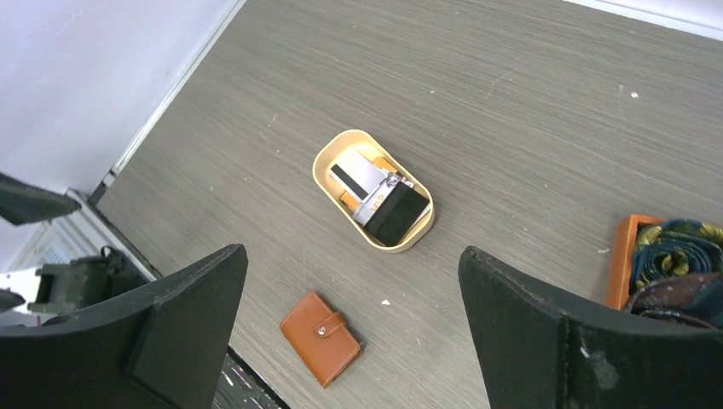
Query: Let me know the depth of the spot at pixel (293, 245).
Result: 563 mm.
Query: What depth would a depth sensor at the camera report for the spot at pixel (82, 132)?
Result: 729 mm.
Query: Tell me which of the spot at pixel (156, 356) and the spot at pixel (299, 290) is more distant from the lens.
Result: The spot at pixel (299, 290).
